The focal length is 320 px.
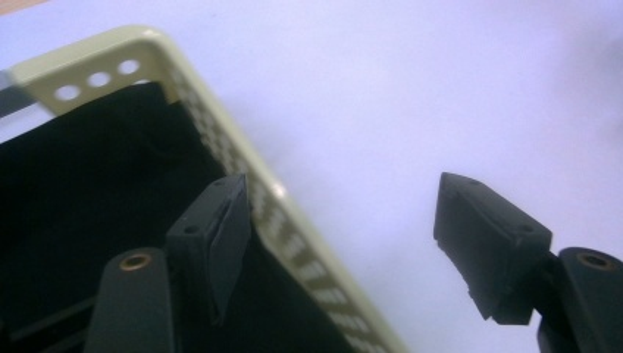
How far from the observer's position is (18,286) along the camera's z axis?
0.17 metres

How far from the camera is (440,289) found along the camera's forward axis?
0.22m

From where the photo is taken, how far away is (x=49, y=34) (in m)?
0.23

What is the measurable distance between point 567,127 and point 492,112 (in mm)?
75

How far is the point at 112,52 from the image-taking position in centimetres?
15.1

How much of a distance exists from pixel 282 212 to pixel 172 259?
85 millimetres

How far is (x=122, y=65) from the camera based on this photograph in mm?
159

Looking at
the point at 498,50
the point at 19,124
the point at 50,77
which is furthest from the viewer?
the point at 498,50

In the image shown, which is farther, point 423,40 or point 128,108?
point 423,40

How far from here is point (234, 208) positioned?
0.280 feet

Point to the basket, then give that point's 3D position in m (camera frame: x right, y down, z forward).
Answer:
[147,44], at (-0.081, -0.065, 0.156)

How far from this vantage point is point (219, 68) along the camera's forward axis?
25.0cm

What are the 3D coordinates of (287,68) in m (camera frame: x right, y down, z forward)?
(-0.020, -0.088, 0.259)

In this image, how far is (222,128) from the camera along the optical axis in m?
0.15

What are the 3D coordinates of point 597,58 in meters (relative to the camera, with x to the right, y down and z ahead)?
(0.290, -0.121, 0.322)

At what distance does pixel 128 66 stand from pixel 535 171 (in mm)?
305

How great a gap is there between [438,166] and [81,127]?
0.24 metres

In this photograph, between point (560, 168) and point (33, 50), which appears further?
point (560, 168)
